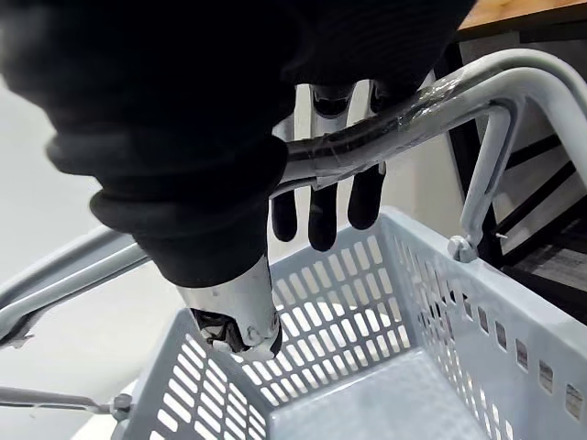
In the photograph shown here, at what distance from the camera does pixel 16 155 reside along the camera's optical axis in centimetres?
44.6

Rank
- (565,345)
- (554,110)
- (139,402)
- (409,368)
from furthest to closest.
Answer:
(409,368) > (139,402) > (565,345) > (554,110)

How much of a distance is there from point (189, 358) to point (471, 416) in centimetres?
26.0

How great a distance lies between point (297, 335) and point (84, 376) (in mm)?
476

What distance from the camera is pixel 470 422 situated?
240mm

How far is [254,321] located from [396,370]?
0.294 metres

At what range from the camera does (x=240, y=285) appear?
0.079m

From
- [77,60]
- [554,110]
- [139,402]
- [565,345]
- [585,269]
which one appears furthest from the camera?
[585,269]

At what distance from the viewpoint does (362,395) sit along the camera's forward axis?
0.316m

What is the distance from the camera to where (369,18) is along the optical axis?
0.157 feet

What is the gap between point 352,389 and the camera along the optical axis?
1.077 ft

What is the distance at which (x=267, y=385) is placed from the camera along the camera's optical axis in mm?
329

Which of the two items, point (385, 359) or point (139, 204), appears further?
point (385, 359)

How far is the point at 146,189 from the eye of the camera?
56mm

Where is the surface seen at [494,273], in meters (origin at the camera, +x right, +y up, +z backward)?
(0.129, -0.027, -0.170)

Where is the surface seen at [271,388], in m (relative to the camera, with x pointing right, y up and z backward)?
(-0.018, -0.191, -0.335)

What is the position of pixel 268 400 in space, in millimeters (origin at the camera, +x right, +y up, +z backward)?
(-22, -207, -337)

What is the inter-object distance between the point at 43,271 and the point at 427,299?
27.5 centimetres

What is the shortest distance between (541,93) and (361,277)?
0.267m

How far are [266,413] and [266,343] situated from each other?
0.958 feet

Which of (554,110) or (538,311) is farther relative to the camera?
(538,311)

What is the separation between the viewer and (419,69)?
0.069 meters

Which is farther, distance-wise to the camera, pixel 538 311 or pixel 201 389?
pixel 201 389
